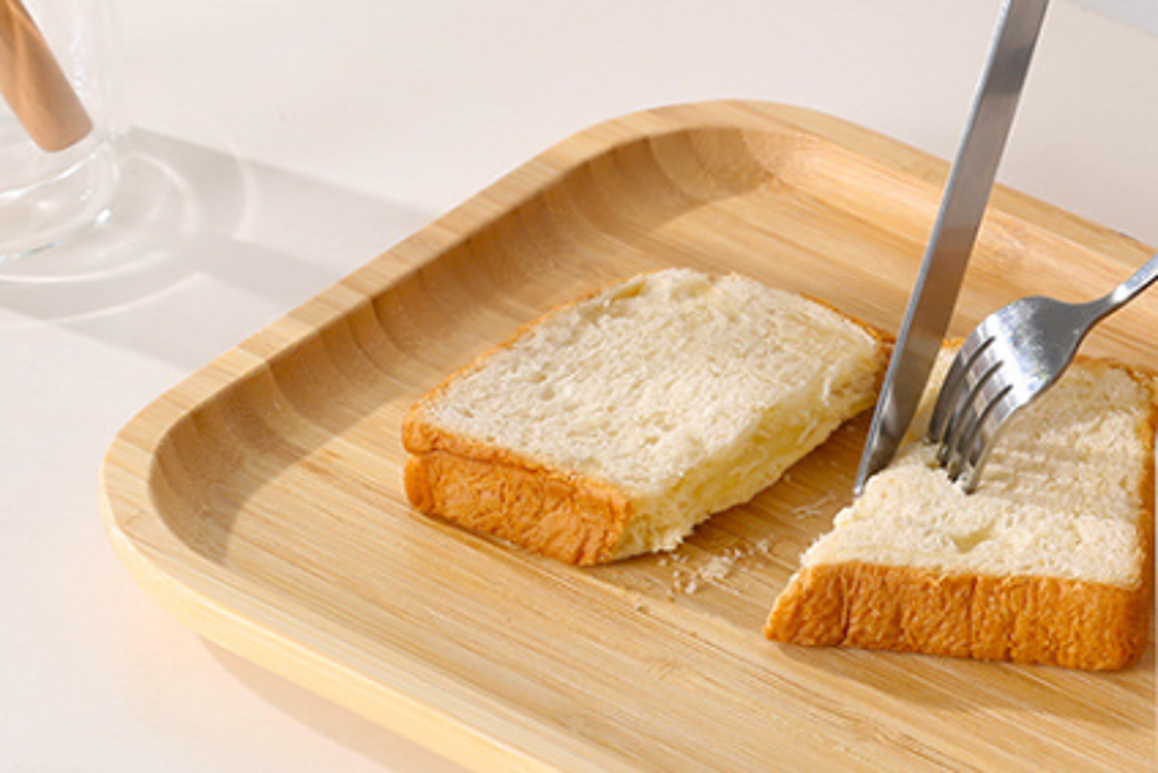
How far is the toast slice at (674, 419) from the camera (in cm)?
114.8
